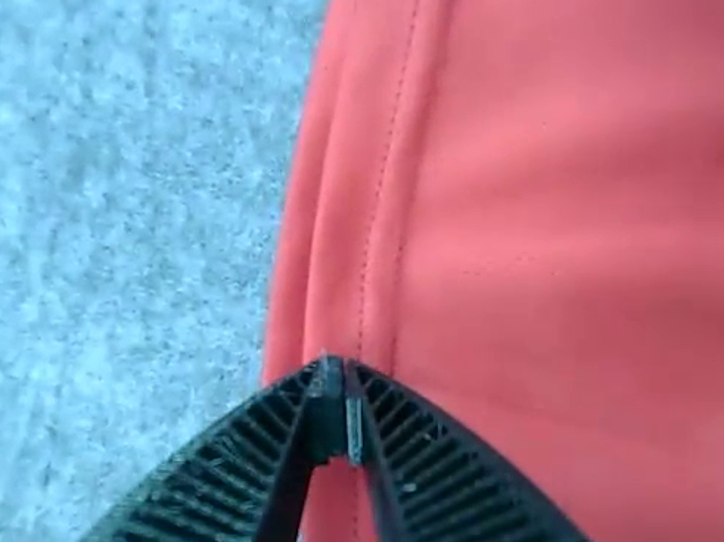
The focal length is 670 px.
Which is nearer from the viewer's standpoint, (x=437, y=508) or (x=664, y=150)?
(x=437, y=508)

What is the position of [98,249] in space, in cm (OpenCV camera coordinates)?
(-6.2, -0.5, 16.0)

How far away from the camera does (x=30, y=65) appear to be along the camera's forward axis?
16.0cm

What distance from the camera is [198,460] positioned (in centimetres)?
9.9

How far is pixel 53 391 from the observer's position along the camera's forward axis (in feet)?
0.529

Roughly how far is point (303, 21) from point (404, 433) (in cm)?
9.9

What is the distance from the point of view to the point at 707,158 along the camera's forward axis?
13.8 cm

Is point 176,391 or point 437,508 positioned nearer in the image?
point 437,508

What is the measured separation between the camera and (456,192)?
0.142 m

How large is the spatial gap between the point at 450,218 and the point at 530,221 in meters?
0.017

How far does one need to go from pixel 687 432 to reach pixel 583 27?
0.086 metres

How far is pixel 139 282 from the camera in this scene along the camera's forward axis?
159 mm

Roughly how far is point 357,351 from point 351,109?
51 millimetres

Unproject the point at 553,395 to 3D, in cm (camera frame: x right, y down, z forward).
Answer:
(3.9, 2.6, 13.8)

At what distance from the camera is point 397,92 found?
144 mm

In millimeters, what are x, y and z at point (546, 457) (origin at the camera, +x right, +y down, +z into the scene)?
(38, 38, 137)

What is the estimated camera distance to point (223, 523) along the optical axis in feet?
0.292

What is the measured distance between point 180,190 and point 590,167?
0.092m

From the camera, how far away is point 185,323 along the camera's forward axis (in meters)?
0.159

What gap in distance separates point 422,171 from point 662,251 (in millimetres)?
52
